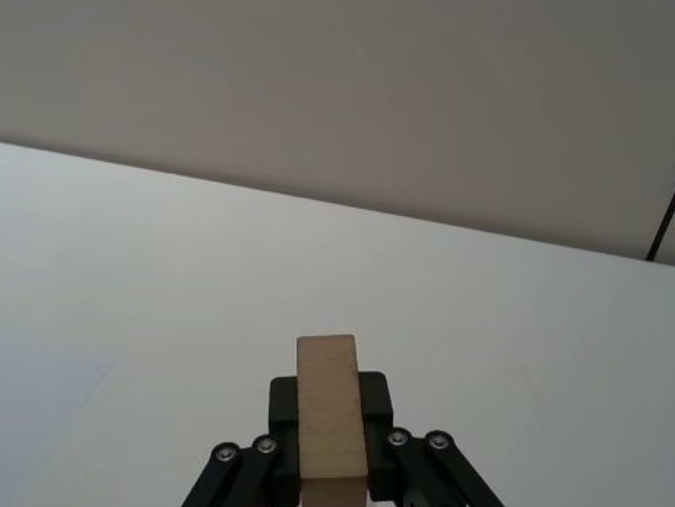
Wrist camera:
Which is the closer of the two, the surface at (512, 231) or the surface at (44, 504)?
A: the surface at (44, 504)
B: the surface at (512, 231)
A
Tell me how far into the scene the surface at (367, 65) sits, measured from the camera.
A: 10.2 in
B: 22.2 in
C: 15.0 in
C
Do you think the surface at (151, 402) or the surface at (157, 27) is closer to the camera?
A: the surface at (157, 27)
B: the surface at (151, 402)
B
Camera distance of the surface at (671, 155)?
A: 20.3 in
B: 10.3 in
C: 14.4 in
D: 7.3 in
C
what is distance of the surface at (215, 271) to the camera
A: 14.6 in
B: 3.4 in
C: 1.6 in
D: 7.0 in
A
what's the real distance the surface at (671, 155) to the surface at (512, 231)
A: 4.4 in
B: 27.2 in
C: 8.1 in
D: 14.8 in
A
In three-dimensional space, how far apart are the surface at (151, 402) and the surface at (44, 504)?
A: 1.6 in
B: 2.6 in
B
